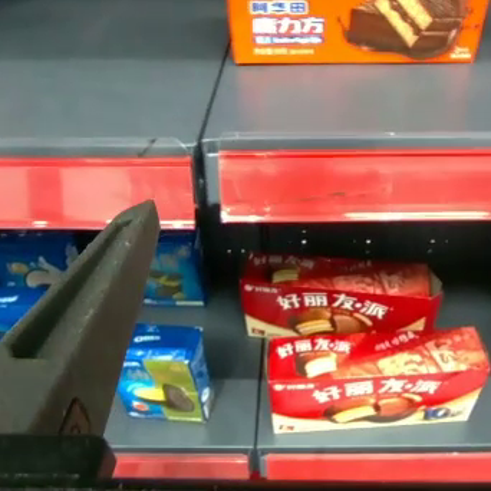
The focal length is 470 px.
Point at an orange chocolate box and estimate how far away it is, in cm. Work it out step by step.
Position in the image: (362, 381)
Edges: (270, 386), (489, 371)
Span in the image = sqrt((489 - 270)**2 + (386 - 371)**2) = 220 px
True span ~ 21.1 cm
Depth = focal length * true span / span in the image = 470 * 21.1 / 220 = 45.1 cm
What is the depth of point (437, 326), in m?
0.589
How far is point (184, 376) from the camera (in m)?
0.453
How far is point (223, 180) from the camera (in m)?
0.232
